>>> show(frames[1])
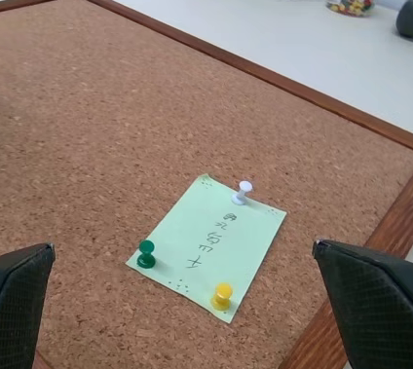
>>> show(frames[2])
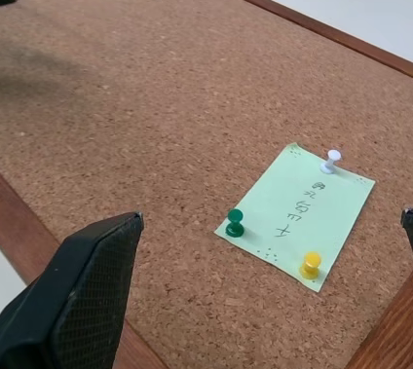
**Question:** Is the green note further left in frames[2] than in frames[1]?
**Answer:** No

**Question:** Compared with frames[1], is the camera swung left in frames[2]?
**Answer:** Yes

